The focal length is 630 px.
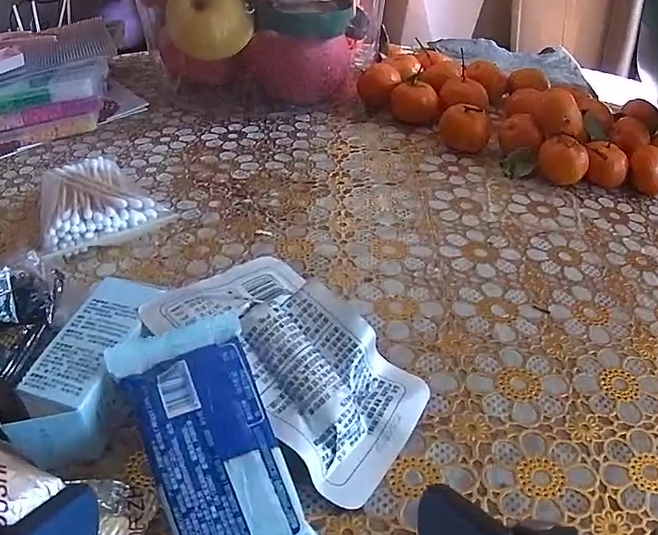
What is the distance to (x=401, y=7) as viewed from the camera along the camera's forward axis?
149.1cm

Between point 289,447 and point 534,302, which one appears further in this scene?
point 534,302

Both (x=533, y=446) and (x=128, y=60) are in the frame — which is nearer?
(x=533, y=446)

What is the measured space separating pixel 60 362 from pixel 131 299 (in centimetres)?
4.3

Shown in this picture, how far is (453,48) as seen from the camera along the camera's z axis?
581 mm

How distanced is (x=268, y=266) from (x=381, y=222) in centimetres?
9.5

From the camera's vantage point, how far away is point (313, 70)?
0.45 m

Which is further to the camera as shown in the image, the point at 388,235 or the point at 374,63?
the point at 374,63

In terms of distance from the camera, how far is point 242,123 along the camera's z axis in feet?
1.50

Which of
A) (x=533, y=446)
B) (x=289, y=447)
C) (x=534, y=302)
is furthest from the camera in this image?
(x=534, y=302)

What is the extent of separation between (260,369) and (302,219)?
0.14m

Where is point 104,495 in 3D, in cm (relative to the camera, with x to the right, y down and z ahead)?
(-7.6, 7.7, 19.5)

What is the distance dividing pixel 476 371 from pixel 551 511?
0.07m

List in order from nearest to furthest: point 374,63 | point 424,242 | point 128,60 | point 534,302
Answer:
point 534,302, point 424,242, point 374,63, point 128,60

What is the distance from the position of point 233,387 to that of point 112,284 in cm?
8.2

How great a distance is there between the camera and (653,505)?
0.21m

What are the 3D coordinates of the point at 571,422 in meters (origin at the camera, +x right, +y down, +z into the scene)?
(0.100, 0.060, 0.238)

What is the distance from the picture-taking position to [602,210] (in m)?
0.37

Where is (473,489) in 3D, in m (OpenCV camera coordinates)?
(0.054, 0.079, 0.214)

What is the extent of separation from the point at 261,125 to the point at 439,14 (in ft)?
4.05

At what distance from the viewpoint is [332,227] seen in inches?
13.60

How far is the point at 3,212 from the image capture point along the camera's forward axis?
367mm

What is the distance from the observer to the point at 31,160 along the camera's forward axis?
423 mm
